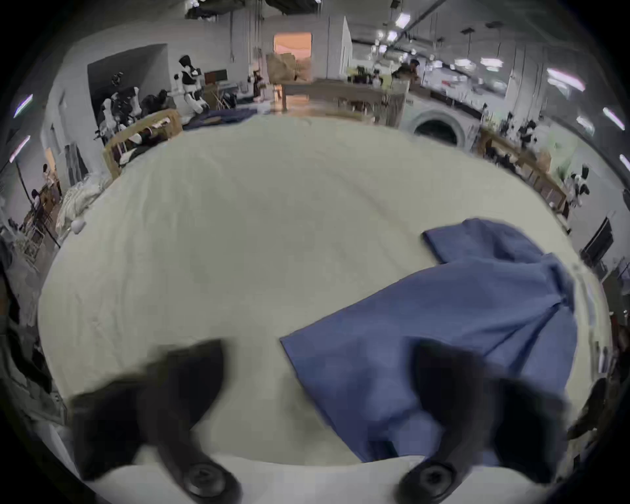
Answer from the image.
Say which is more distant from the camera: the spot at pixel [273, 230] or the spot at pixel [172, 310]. the spot at pixel [273, 230]
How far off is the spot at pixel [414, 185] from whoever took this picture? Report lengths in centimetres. ~30.9 cm
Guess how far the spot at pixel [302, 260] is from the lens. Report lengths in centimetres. ~18.8 cm
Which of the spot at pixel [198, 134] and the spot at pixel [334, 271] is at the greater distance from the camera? the spot at pixel [198, 134]
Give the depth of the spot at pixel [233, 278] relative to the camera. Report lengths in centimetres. ~17.1 cm
